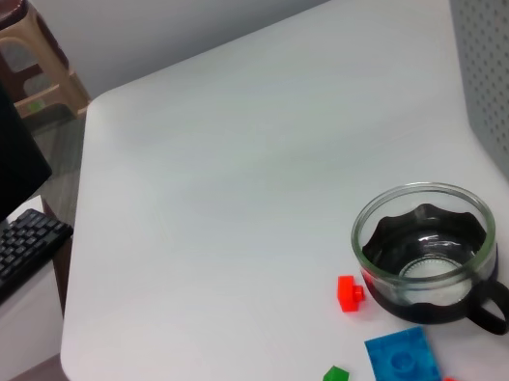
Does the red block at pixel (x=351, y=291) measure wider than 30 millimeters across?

no

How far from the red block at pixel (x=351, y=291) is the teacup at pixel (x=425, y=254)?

53 millimeters

